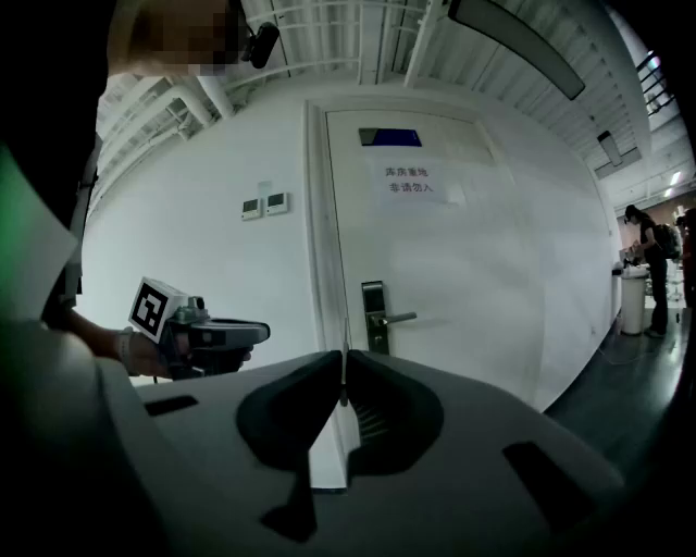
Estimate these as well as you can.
Depth to the paper notice seen at (409, 182), please.
[A] 30.8 centimetres [B] 60.1 centimetres [C] 8.1 centimetres [D] 15.8 centimetres
B

What depth does the camera see the door jamb seen at (319, 251) at?
[A] 25.6 centimetres [B] 55.7 centimetres
B

the depth at pixel (353, 155)?
[A] 150.1 centimetres [B] 96.1 centimetres [C] 61.6 centimetres
C

Camera-to-pixel (241, 299) range?
[A] 57.2 centimetres [B] 40.7 centimetres
A

In three-dimensional space, how far apart are the paper notice seen at (409, 182) and the door jamb seen at (319, 251)?
[A] 200.2 centimetres [B] 22.2 centimetres [C] 46.3 centimetres [D] 96.2 centimetres
C

How far from pixel (353, 155) is pixel (326, 342)?
[A] 114.9 centimetres [B] 175.4 centimetres [C] 267.8 centimetres [D] 75.2 centimetres
D

the depth at pixel (326, 342)?
[A] 52.9 centimetres [B] 83.1 centimetres
A

